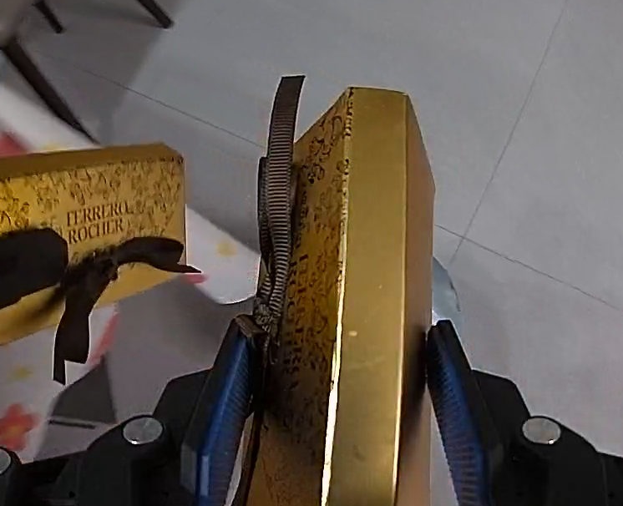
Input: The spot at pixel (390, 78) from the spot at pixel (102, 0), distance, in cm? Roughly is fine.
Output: around 94 cm
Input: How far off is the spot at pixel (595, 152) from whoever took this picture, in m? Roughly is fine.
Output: around 0.87 m
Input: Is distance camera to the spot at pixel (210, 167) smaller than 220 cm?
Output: yes
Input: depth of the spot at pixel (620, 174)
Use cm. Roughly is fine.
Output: around 84 cm
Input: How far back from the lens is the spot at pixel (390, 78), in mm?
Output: around 1009 mm
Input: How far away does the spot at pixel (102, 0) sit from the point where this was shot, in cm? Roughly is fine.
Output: around 132 cm
